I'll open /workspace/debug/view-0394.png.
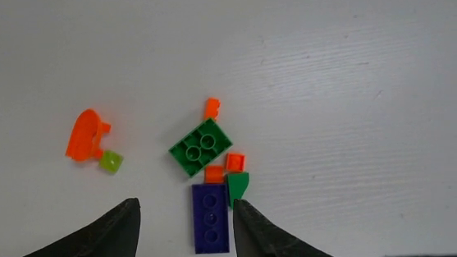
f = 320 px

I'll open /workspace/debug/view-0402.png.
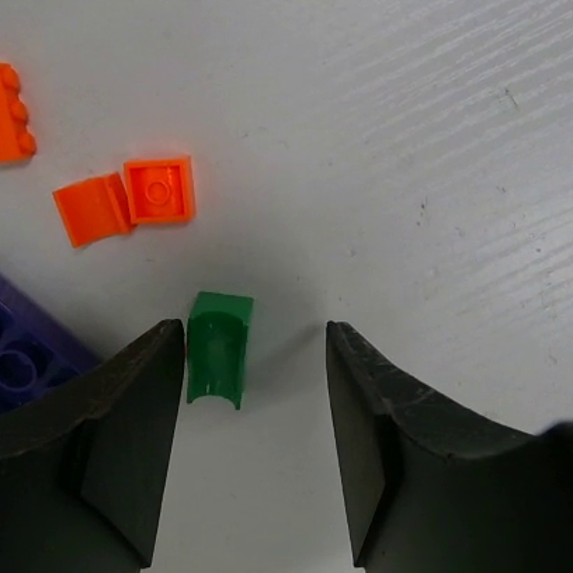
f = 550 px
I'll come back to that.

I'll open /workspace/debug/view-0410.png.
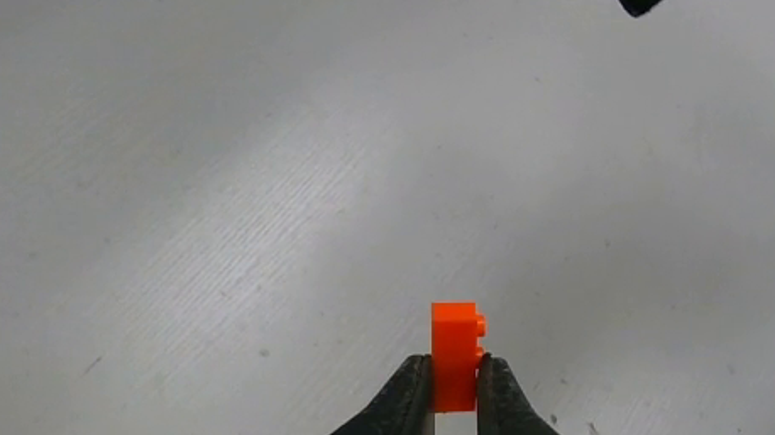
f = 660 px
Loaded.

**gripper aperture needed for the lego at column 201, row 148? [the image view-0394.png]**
1.2 in.

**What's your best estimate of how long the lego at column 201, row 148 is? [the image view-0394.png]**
1.9 in.

